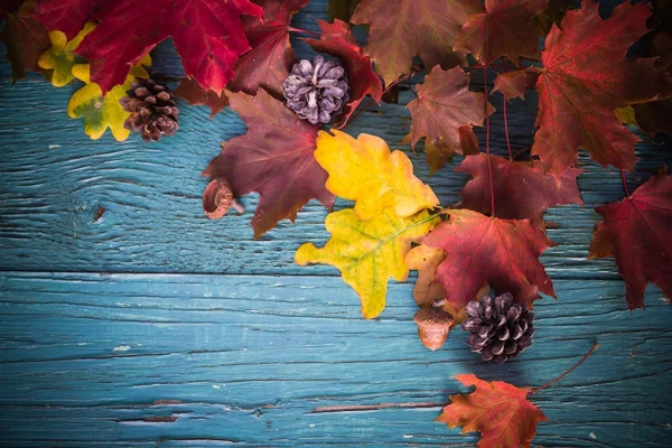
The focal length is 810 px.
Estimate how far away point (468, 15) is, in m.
0.402
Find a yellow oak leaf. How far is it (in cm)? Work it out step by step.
Pixel: (369, 251)
Endpoints: (297, 263), (440, 220)
Apparent size = sqrt((440 - 297)^2 + (263 - 220)^2) = 149 px
Actual size ≈ 8.2 cm
Distance from the camera = focal length * actual size / apparent size = 810 * 8.2 / 149 = 44.6 cm
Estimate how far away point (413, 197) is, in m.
0.426
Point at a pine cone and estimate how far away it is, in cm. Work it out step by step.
Pixel: (498, 327)
Endpoints: (467, 316), (531, 339)
Apparent size = sqrt((531 - 467)^2 + (339 - 316)^2) = 68 px
Actual size ≈ 3.7 cm
Distance from the camera = focal length * actual size / apparent size = 810 * 3.7 / 68 = 44.1 cm
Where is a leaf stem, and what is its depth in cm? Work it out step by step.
Pixel: (487, 141)
Endpoints: (484, 65), (493, 216)
Apparent size = sqrt((493 - 484)^2 + (216 - 65)^2) = 151 px
Actual size ≈ 8.0 cm
Distance from the camera = focal length * actual size / apparent size = 810 * 8.0 / 151 = 42.9 cm
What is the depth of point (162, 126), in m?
0.455
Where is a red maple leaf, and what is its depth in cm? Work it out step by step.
Pixel: (271, 160)
Endpoints: (243, 93), (292, 221)
Apparent size = sqrt((292 - 243)^2 + (221 - 93)^2) = 137 px
Actual size ≈ 7.4 cm
Distance from the camera = focal length * actual size / apparent size = 810 * 7.4 / 137 = 43.8 cm
